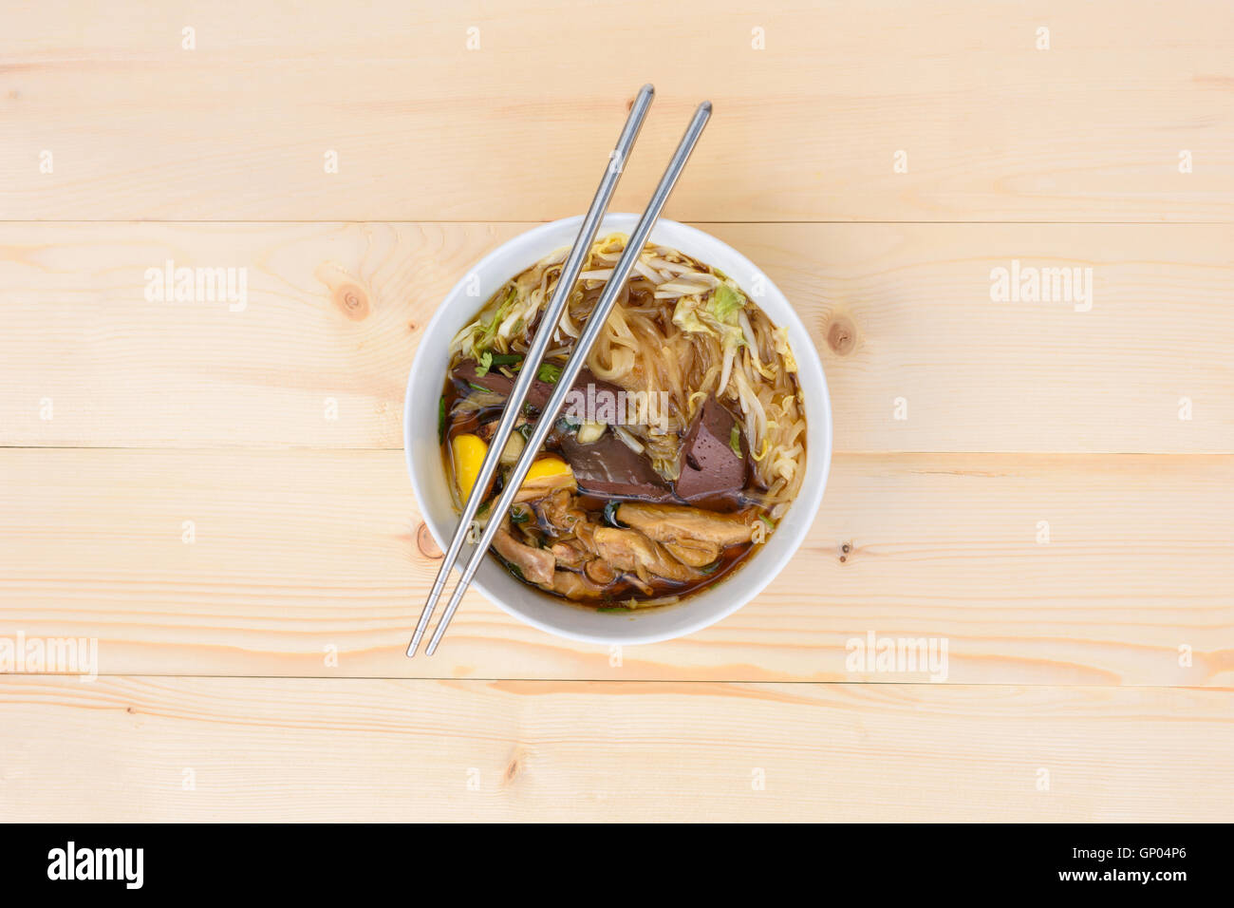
Euclidean distance the white ceramic bowl @ column 537, row 599 to the stainless steel chopstick pair @ column 570, row 362 (centimeters) = 10.0
range to the white ceramic bowl (centimeters) = 41.9
spatial distance the metal chopstick @ column 535, row 351 to the braised chicken piece @ column 685, row 524 (centimeters) = 9.6
depth at the braised chicken piece @ column 685, row 524 (centimeters) = 42.3
the spot at pixel column 921, row 272 depth (centimeters) = 46.6
3D distance between the spot at pixel column 551, row 196 and the spot at pixel column 921, row 272 (centimeters) = 16.7
